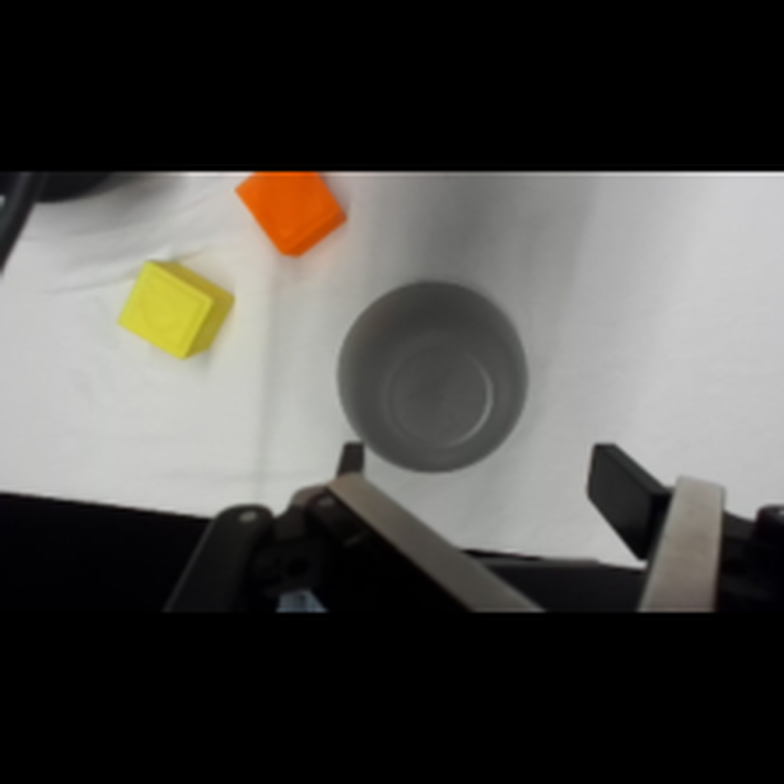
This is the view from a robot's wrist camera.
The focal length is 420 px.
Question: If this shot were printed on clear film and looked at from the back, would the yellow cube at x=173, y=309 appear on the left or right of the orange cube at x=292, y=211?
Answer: right

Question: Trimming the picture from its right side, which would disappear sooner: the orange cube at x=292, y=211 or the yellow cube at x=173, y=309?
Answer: the orange cube

